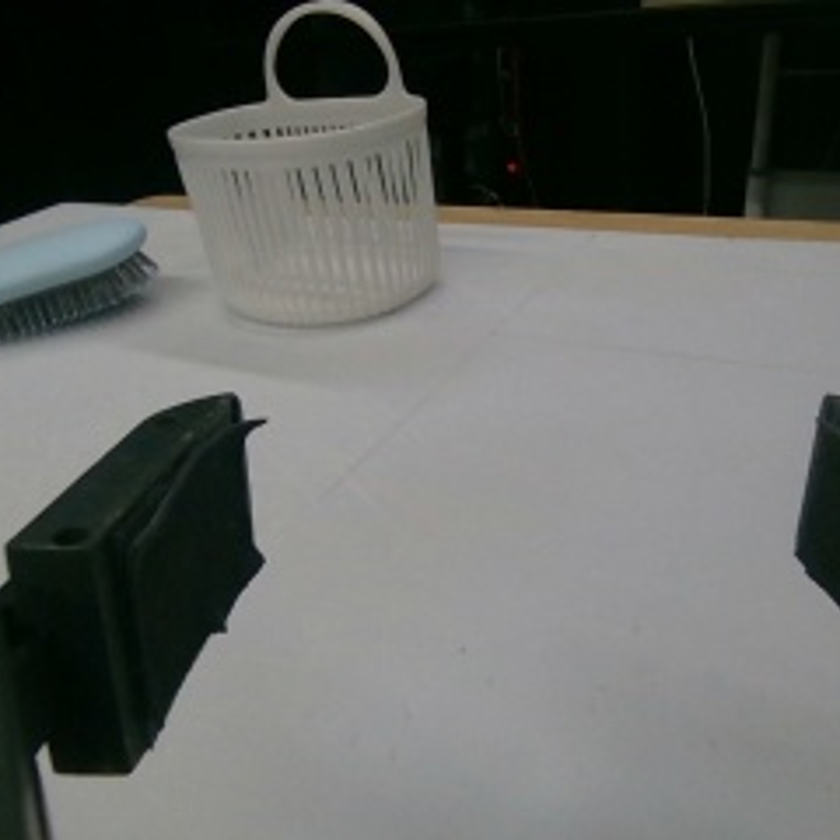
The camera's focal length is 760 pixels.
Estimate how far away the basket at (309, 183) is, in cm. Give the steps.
Actual size ≈ 11.8 cm
Edges: (194, 205), (424, 132)
Apparent size = √((424 − 194)² + (205 − 132)²) = 241 px
Distance = focal length × actual size / apparent size = 760 × 11.8 / 241 = 37.2 cm
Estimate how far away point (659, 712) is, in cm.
17.6
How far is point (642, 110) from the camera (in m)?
1.559
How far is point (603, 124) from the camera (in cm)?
161.8
